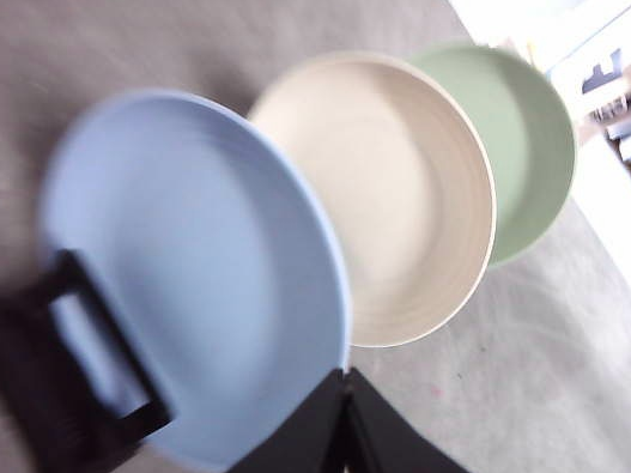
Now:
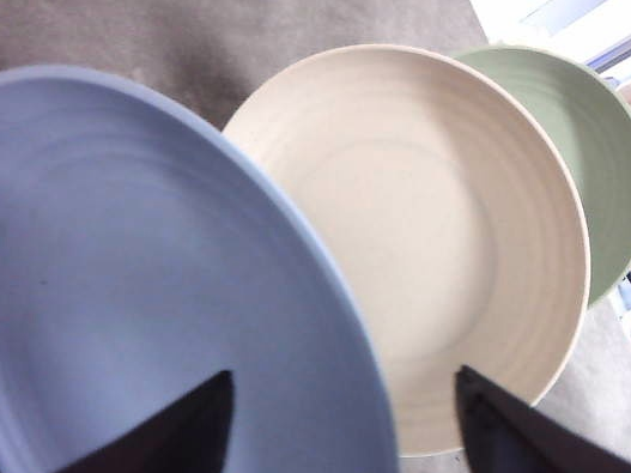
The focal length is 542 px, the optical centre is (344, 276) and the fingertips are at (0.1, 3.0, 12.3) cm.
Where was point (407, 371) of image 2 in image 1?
[394, 287]
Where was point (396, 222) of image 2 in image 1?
[372, 177]
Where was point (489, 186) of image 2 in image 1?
[431, 143]
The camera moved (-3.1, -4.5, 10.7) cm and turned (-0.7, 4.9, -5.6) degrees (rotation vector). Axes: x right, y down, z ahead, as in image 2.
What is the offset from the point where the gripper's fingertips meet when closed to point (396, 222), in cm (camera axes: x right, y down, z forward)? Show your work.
In image 1: (372, 177)
Lens distortion: small
Corrected for the turn = (372, 177) rotated by (0.7, -4.9, 5.6) degrees = (336, 171)
Disparity in x = 336 - 396 = -60 px
Pixels from centre = 336 - 344 = -8 px
Depth = (focal length * move right - pixels from centre * move ahead) / disparity = (542 * (-3.1) - (-8) * 10.7) / (-60) = (-1680.2 - (-85.6)) / (-60) = -1594.6 / (-60) = 26.6 cm
Right of the camera = (x - centre x) * depth / focal length = (396 - 344) * 26.6 / 542 = 2.6 cm
Down from the camera = (y - centre y) * depth / focal length = (222 - 276) * 26.6 / 542 = -2.7 cm
Offset = (right, down, depth) - fingertips = (2.6, -2.7, 26.6) - (0.1, 3.0, 12.3) = (2.5, -5.7, 14.3) cm
Would the fingertips close on that exact spot? no
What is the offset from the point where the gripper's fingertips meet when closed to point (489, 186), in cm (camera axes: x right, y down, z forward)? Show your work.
In image 1: (431, 143)
Lens distortion: small
Corrected for the turn = (431, 143) rotated by (0.7, -4.9, 5.6) degrees = (397, 144)
Disparity in x = 397 - 489 = -92 px
Pixels from centre = 397 - 344 = 53 px
Depth = (focal length * move right - pixels from centre * move ahead) / disparity = (542 * (-3.1) - 53 * 10.7) / (-92) = (-1680.2 - 567.1) / (-92) = -2247.3 / (-92) = 24.4 cm
Right of the camera = (x - centre x) * depth / focal length = (489 - 344) * 24.4 / 542 = 6.5 cm
Down from the camera = (y - centre y) * depth / focal length = (186 - 276) * 24.4 / 542 = -4.1 cm
Offset = (right, down, depth) - fingertips = (6.5, -4.1, 24.4) - (0.1, 3.0, 12.3) = (6.4, -7.1, 12.1) cm
Would the fingertips close on that exact spot? no
